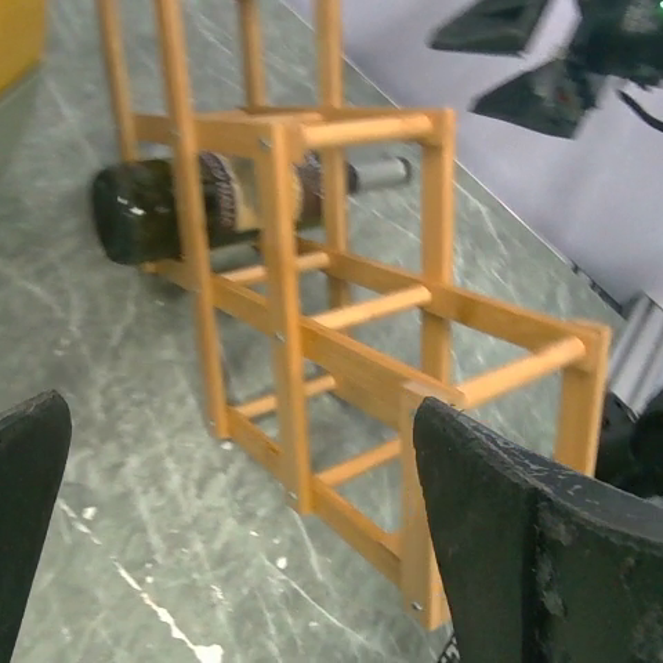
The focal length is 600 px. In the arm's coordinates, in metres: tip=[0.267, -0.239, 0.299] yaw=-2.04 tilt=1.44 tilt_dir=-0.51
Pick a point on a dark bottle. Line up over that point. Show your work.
Dark bottle: pixel (133, 194)
Going straight down, the gripper lands at: (102, 579)
Error right in the picture ≈ -0.027 m, ignoring height (the point only appears right of the landing spot because of the viewpoint)
Error up in the picture ≈ 0.230 m
Picture right, in the arm's axes = (cos(yaw), sin(yaw)) = (cos(-2.04), sin(-2.04)) = (-0.452, -0.892)
Picture up, in the arm's axes = (-sin(yaw), cos(yaw)) = (0.892, -0.452)
Move = error right × picture right + error up × picture up = -0.027 × (-0.452, -0.892) + 0.230 × (0.892, -0.452) = (0.217, -0.080) m
New position = tip + move = (0.267, -0.239) + (0.217, -0.080) = (0.484, -0.319) m
Length of the move = √(0.217² + (-0.080)²) = 0.231 m
Lined up before the move (within 0.02 m)? 0.231 ≥ 0.02, so no
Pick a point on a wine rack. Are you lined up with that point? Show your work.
Wine rack: pixel (258, 131)
Going straight down, the gripper lands at: (102, 579)
Error right in the picture ≈ 0.024 m
Error up in the picture ≈ 0.177 m
Picture right, in the arm's axes = (cos(yaw), sin(yaw)) = (cos(-2.04), sin(-2.04)) = (-0.452, -0.892)
Picture up, in the arm's axes = (-sin(yaw), cos(yaw)) = (0.892, -0.452)
Move = error right × picture right + error up × picture up = 0.024 × (-0.452, -0.892) + 0.177 × (0.892, -0.452) = (0.147, -0.101) m
New position = tip + move = (0.267, -0.239) + (0.147, -0.101) = (0.414, -0.340) m
Length of the move = √(0.147² + (-0.101)²) = 0.178 m
Lined up (within 0.02 m)? 0.178 ≥ 0.02, so no
